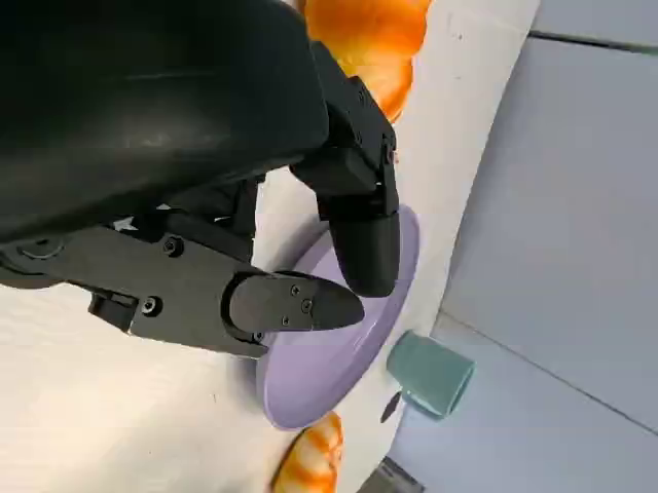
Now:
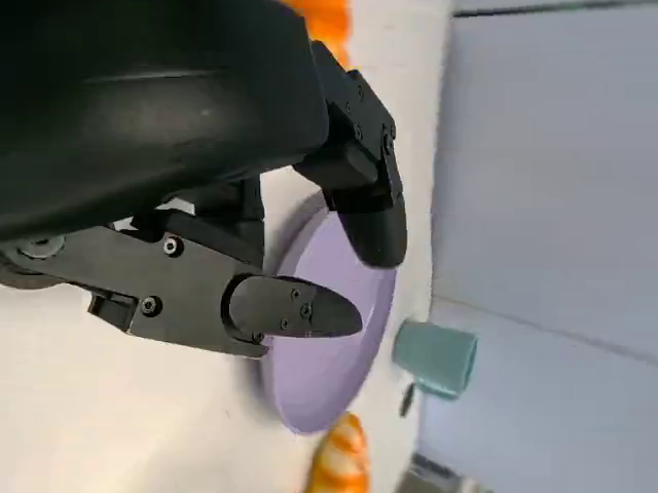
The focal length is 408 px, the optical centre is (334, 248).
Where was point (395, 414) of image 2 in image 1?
[376, 418]
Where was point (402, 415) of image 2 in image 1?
[382, 420]
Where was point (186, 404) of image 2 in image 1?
[178, 384]
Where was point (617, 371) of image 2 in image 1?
[608, 429]
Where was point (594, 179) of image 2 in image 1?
[633, 234]
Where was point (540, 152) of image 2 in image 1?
[583, 195]
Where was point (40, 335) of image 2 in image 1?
[50, 300]
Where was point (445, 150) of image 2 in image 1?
[486, 171]
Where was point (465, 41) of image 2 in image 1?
[533, 64]
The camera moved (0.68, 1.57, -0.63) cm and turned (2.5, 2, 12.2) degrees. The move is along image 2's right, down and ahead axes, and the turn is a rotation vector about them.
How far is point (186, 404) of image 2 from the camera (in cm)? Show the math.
Same point in image 1: (178, 384)
Lens distortion: small
Without the rotation = (178, 384) rotated by (-2.5, -2, -12.2) degrees = (194, 438)
Parallax in y = 438 − 404 = 34 px
Pixels from centre = 438 − 248 = 190 px
Depth = (focal length × move down − pixels from centre × move ahead) / parallax = (408 × 1.57 − 190 × (-0.63)) / 34 = (640.56 − (-119.7)) / 34 = 760.26 / 34 = 22.4 cm
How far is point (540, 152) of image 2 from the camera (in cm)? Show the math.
Same point in image 1: (583, 195)
Lens distortion: small
Without the rotation = (583, 195) rotated by (-2.5, -2, -12.2) degrees = (548, 165)
Parallax in y = 165 − 152 = 13 px
Pixels from centre = 165 − 248 = -83 px
Depth = (focal length × move down − pixels from centre × move ahead) / parallax = (408 × 1.57 − (-83) × (-0.63)) / 13 = (640.56 − 52.29) / 13 = 588.27 / 13 = 45.3 cm
